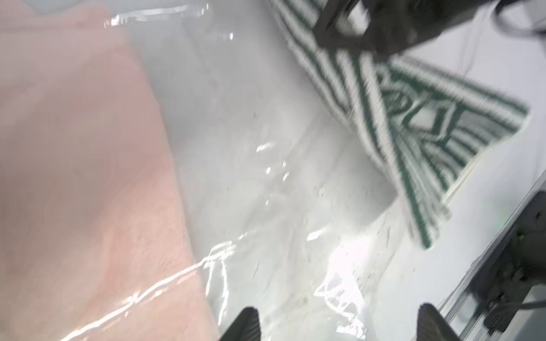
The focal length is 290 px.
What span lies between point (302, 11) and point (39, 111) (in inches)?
8.01

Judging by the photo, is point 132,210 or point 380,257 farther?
point 380,257

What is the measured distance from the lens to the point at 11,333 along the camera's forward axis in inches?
9.08

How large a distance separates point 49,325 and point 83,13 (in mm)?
212

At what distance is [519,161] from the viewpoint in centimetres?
39.3

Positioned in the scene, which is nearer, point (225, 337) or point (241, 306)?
point (225, 337)

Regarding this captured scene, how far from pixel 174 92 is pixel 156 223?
102mm

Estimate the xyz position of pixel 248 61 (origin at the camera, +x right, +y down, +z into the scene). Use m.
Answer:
(-0.021, -0.099, 0.285)

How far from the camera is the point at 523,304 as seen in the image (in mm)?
339

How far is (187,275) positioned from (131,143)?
0.355ft

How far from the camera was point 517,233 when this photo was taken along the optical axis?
36.8 centimetres

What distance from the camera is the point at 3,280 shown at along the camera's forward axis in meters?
0.231

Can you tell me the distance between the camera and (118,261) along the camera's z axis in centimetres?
24.9

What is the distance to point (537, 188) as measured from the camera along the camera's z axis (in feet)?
1.305

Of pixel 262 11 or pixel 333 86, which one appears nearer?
pixel 333 86

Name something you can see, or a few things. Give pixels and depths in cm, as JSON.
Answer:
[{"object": "pink towel", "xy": [31, 182], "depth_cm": 23.7}]

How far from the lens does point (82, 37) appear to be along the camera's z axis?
0.249 m

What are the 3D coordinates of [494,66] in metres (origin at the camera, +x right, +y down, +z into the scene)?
(0.342, -0.150, 0.391)
